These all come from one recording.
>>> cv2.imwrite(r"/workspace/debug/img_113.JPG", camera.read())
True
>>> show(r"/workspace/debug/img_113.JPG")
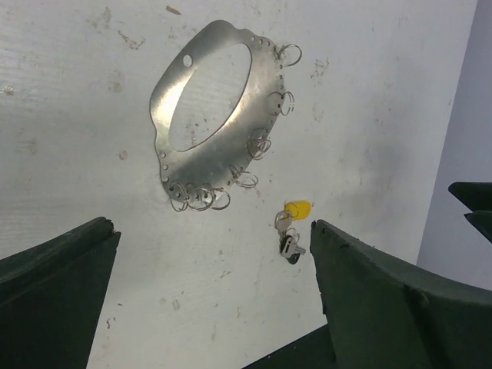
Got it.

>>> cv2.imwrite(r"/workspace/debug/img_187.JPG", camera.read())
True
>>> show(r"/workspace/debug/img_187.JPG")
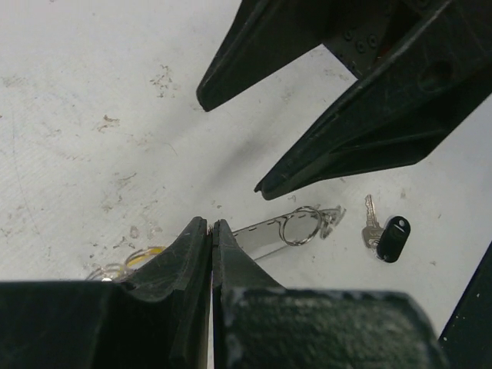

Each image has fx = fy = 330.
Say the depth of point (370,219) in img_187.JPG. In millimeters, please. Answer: 328 millimeters
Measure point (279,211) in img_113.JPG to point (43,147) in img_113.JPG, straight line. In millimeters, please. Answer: 248 millimeters
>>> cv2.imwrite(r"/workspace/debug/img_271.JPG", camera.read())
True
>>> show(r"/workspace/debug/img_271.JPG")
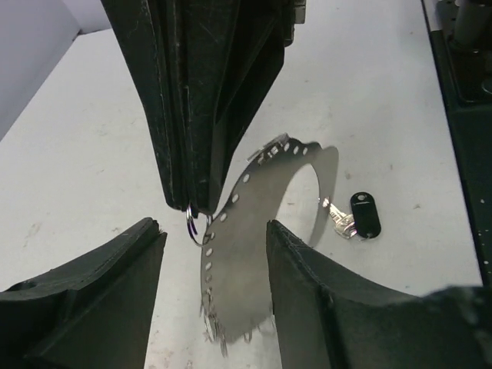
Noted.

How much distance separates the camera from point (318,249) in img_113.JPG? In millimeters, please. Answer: 138 millimeters
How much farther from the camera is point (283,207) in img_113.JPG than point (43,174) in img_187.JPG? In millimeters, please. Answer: 109 millimeters
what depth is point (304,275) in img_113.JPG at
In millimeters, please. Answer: 442 millimeters
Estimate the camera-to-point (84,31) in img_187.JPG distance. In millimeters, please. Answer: 324 millimeters
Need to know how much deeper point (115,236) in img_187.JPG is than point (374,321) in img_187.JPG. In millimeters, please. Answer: 235 millimeters
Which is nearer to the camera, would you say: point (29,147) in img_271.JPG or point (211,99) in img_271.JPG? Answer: Point (211,99) in img_271.JPG
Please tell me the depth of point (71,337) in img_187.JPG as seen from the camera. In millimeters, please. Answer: 29 millimeters
